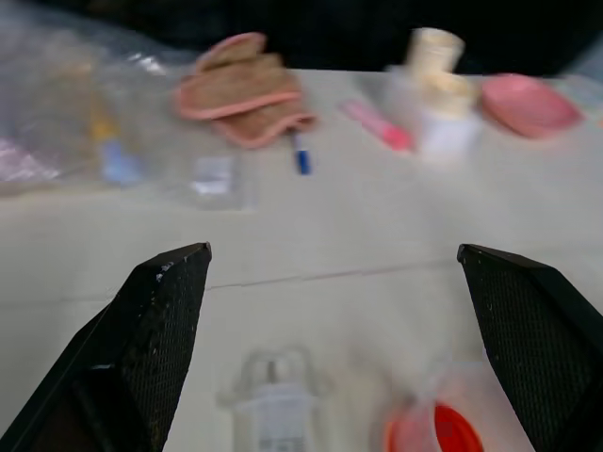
Give the depth of the point at <333, 381> relative to the camera.

28.8 cm

Has the point at <49, 165> got more than 74 cm of space between it and the camera? (yes/no)

no

What depth does the camera see the point at <275, 131> at?

44.0 cm

What is the distance between the camera and the point at <232, 150>?

44.9 cm

Please tell me the depth of the point at <281, 111> as seen from the camera.

45.6 cm

Next, the distance between the point at <281, 111> and the point at <275, 131>.

3.3 cm

Which is nearer to the camera, would you say: the point at <272, 139> or the point at <160, 192>?

the point at <160, 192>

The point at <333, 381> to the point at <49, 165>, how far?

32.5 cm

